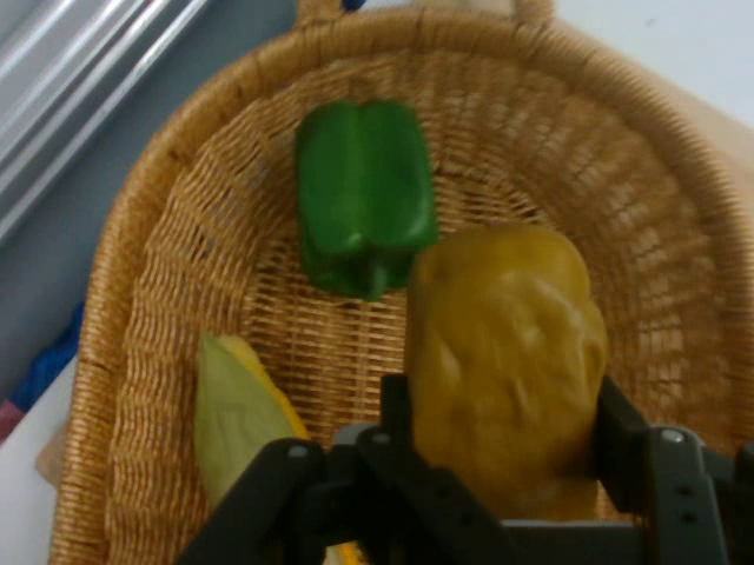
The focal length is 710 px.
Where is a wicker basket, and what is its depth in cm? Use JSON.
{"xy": [176, 259], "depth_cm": 33.0}
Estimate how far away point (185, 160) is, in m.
0.322
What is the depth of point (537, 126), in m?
0.344
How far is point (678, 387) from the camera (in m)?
0.296
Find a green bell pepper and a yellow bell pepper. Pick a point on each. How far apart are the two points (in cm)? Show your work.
Green bell pepper: pixel (364, 194), depth ≈ 31.9 cm
Yellow bell pepper: pixel (508, 359), depth ≈ 14.4 cm
Gap across the image ≈ 6.4 cm
Depth gap = 31.9 - 14.4 = 17.5 cm
Straight-line distance = √(gap across the image² + depth gap²) = √(6.4² + 17.5²) = 18.6 cm
